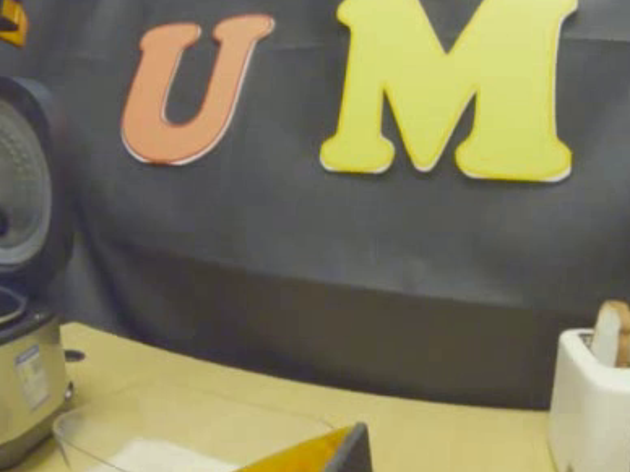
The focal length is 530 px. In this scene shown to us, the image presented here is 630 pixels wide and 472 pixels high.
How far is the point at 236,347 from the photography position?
2.733 ft

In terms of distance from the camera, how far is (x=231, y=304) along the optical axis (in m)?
0.825

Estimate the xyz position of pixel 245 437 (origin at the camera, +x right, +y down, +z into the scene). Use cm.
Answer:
(-9.4, 25.5, 57.6)

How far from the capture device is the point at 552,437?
0.493 m

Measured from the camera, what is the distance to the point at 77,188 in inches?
40.04

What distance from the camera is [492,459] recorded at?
1.644 feet

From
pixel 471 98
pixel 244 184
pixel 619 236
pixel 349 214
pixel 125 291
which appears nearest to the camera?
pixel 619 236

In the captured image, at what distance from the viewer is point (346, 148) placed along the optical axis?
73.3 cm

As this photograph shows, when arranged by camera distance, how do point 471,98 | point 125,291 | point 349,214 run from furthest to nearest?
point 125,291 → point 349,214 → point 471,98

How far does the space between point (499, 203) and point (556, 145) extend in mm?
107

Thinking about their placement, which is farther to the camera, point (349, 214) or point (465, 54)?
point (349, 214)

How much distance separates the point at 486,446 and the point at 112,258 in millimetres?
752

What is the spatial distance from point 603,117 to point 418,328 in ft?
1.255

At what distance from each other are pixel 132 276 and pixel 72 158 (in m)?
0.318

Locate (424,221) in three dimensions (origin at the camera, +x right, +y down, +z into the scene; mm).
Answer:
(139, -22, 671)

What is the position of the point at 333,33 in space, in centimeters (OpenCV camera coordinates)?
(1.1, -34.3, 75.8)

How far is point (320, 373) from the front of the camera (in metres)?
0.762

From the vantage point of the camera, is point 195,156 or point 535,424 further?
point 195,156

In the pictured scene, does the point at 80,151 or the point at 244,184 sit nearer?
the point at 244,184

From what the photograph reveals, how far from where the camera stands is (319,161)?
75.4cm

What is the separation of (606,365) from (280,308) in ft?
1.554

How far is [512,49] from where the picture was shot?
2.004ft

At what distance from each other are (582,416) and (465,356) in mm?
277
